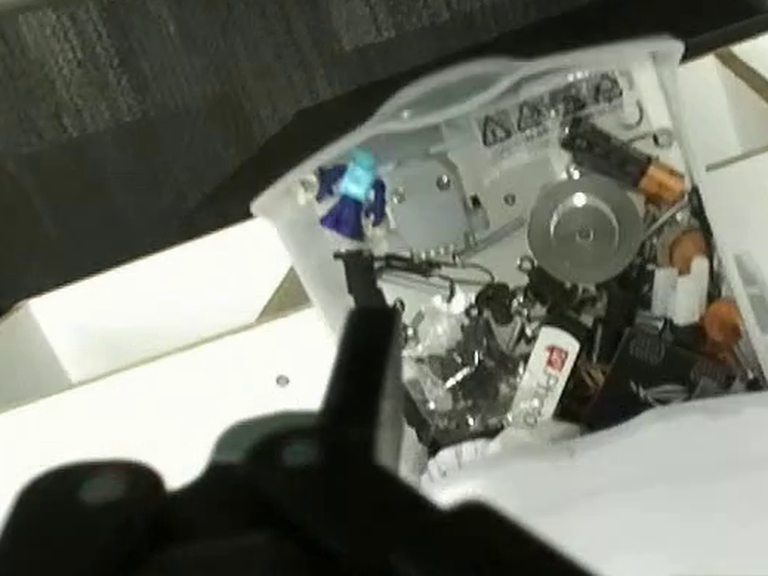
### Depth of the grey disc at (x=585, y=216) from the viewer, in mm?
About 410 mm

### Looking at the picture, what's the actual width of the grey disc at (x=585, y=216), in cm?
About 4.3 cm

